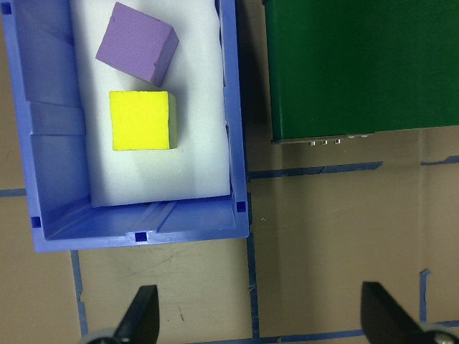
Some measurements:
the purple block at pixel <139, 44> est. width ... 73 millimeters
3D dist the purple block at pixel <139, 44> to the yellow block at pixel <144, 116> ... 73 millimeters
camera depth of the yellow block at pixel <144, 116> ... 344 millimeters
distance from camera to the purple block at pixel <139, 44> ... 339 millimeters
